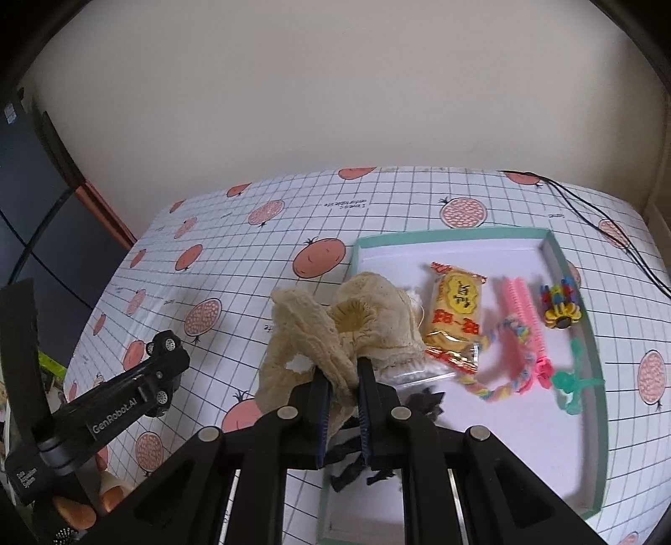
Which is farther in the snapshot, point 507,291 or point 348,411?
point 507,291

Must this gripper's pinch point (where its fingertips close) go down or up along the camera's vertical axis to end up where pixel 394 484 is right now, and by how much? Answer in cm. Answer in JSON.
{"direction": "down", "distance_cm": 11.1}

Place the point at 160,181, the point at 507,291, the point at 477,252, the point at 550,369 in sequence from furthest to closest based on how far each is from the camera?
1. the point at 160,181
2. the point at 477,252
3. the point at 507,291
4. the point at 550,369

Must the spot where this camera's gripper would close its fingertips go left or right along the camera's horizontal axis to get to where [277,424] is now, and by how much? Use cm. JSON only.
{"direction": "left", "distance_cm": 2.1}

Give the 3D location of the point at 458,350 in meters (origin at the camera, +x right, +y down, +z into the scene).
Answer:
(0.087, 0.041, 0.174)

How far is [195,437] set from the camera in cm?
6.1

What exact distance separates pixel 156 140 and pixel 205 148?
245 millimetres

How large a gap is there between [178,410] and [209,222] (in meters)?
0.393

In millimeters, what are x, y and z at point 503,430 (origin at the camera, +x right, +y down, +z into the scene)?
(130, 107, 154)

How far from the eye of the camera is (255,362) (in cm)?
26.1

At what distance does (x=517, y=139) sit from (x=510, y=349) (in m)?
0.361

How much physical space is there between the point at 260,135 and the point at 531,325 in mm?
564

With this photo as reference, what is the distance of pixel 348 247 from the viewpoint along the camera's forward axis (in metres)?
0.317

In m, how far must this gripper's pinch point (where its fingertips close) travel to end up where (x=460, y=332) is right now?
0.101

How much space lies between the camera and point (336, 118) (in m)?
0.382

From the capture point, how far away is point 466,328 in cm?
17.9

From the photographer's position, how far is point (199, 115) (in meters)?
0.439

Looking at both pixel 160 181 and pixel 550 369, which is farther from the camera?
pixel 160 181

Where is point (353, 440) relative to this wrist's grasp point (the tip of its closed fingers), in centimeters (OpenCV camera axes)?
(0.8, 6.7, 3.4)

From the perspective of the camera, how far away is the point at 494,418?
16.3cm

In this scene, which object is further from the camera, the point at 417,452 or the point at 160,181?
the point at 160,181

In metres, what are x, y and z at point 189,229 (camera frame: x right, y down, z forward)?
(-0.346, -0.153, 0.507)

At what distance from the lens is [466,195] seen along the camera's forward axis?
0.315 metres

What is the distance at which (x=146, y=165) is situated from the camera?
64.4 cm

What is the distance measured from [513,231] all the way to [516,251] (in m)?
0.025

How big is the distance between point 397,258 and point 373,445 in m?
0.235

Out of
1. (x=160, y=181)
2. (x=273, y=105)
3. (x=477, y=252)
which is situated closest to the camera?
(x=477, y=252)
